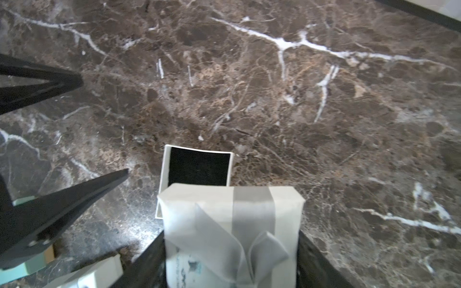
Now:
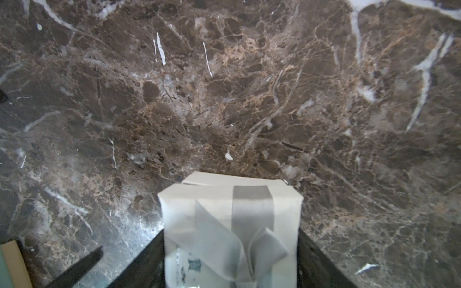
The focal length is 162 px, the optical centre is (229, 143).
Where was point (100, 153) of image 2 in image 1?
[113, 134]
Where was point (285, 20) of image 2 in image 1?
[239, 54]
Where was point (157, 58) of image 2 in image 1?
[158, 74]
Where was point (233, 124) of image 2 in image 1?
[204, 117]
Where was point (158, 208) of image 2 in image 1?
[150, 174]
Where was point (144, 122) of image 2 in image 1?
[146, 114]
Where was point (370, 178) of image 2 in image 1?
[292, 153]
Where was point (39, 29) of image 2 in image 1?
[83, 54]
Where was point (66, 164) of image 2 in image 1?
[88, 142]
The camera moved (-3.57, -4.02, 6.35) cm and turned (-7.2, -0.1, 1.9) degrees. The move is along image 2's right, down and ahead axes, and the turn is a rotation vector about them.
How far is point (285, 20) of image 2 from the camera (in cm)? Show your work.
Same point in image 1: (239, 54)
Lens distortion: small, but non-square pixels can throw off triangulation
Estimated depth ≈ 12.8 cm
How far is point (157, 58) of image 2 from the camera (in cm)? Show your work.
Same point in image 1: (158, 74)
Lens distortion: small, but non-square pixels can throw off triangulation
Estimated depth ≈ 13.9 cm
